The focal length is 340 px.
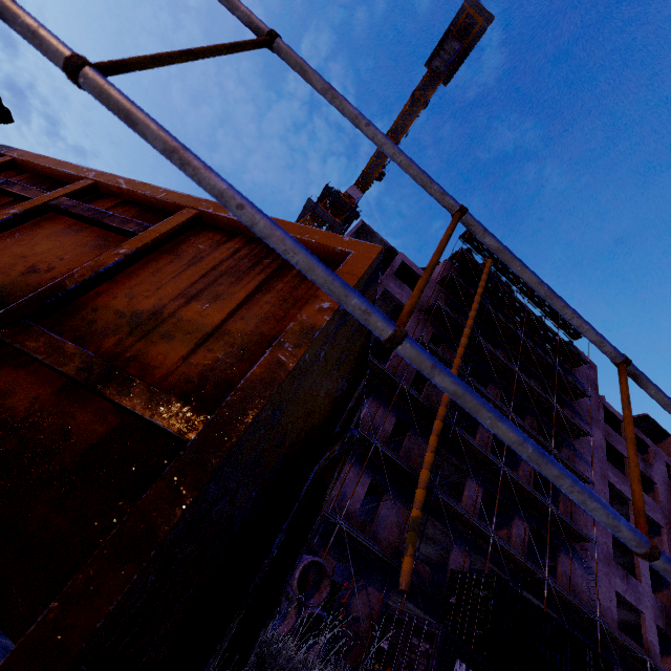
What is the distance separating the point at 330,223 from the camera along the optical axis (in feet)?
135

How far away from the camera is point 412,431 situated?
20.1 m

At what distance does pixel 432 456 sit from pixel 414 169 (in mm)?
17719

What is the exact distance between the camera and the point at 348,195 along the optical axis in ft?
156

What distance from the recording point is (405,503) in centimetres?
1775

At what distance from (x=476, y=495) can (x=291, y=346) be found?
897 inches

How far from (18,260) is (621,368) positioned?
2.33m

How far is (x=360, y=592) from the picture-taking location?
14828 mm

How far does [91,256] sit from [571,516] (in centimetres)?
3029

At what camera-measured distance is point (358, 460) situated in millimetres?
17578

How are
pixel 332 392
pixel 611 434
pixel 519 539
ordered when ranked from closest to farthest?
pixel 332 392
pixel 519 539
pixel 611 434

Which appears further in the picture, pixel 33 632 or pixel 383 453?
pixel 383 453

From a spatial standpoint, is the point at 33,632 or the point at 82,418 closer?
the point at 33,632

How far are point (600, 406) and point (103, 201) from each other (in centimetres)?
4045

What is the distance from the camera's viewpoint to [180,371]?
1098 millimetres

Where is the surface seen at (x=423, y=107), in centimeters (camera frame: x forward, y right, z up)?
(3947, 1030, 2683)

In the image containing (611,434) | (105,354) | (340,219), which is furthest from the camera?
(340,219)

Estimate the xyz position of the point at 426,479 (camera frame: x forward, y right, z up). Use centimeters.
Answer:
(1580, 427, -679)

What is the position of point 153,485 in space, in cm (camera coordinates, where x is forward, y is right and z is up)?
(78, -42, -35)

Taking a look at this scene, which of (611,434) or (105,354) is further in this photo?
(611,434)

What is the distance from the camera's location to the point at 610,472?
27781 millimetres

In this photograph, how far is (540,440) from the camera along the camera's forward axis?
22.9 metres

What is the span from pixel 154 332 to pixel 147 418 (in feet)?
1.33
